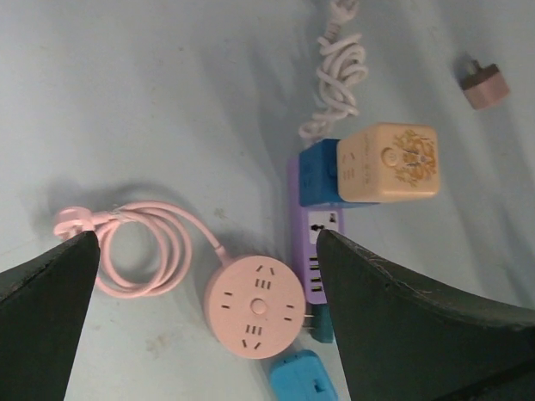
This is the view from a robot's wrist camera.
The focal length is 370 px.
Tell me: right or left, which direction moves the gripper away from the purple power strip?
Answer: left
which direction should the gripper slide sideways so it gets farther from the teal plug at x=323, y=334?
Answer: left
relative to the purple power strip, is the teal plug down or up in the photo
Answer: down
